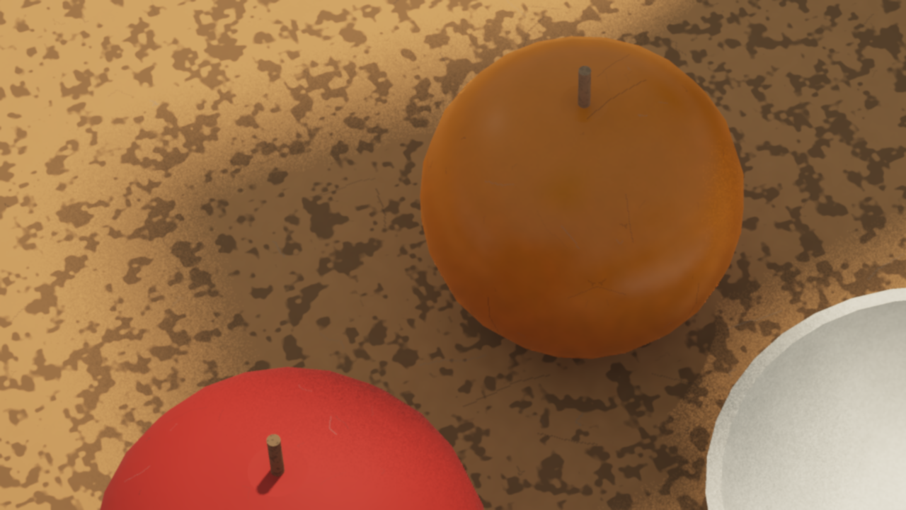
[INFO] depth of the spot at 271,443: 19.2 inches
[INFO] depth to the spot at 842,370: 22.4 inches
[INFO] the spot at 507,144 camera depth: 21.7 inches
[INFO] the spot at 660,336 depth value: 22.5 inches
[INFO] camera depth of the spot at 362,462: 19.6 inches
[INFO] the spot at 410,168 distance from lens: 24.5 inches
